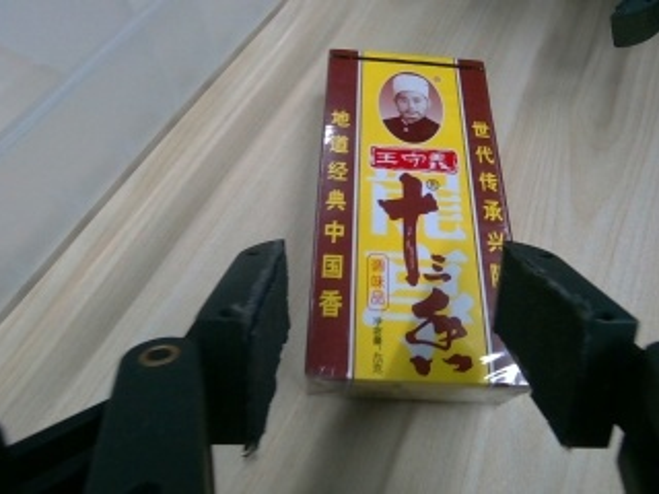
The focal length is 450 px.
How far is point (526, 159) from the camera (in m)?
0.179
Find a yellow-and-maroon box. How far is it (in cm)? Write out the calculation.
Position in the image: (412, 231)
Edges: (318, 219), (509, 233)
Size in pixels = √((509 − 318)² + (233 − 219)²) = 192 px
Real size ≈ 5.7 cm
Depth = focal length × real size / size in pixels = 450 × 5.7 / 192 = 13.4 cm
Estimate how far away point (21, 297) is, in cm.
13.6
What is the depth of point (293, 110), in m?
0.180
